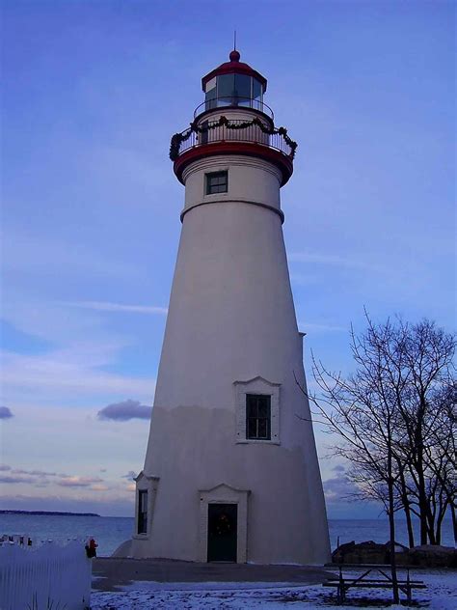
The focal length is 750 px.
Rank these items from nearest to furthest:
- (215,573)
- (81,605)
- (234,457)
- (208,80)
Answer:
(81,605) → (215,573) → (234,457) → (208,80)

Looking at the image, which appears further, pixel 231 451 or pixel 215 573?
pixel 231 451

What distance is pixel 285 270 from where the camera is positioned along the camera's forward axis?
24125 mm

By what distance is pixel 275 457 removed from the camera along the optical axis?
70.8ft

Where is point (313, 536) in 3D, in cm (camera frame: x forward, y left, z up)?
(2170, -247, -667)

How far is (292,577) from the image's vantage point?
56.9 ft

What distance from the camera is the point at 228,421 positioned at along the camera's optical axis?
2172cm

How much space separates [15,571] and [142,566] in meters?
10.7

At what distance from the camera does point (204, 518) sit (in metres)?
20.8

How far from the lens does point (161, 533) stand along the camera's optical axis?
21.4 meters

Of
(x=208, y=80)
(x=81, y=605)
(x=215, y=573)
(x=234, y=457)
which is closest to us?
(x=81, y=605)

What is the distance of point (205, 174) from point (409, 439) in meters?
10.3

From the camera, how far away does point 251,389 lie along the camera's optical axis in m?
21.9

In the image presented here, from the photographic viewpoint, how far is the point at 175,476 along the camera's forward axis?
853 inches

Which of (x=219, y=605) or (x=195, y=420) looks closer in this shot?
(x=219, y=605)

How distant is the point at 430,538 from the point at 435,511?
124cm

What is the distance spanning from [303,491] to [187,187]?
33.9 ft

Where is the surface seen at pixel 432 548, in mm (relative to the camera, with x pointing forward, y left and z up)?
(19938, -5412, -6462)

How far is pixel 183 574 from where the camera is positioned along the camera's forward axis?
57.8 feet

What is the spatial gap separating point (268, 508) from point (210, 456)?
217 cm

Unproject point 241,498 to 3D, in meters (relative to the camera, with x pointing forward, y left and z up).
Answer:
(20.81, -0.36, -5.36)

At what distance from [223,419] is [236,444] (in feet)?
2.69
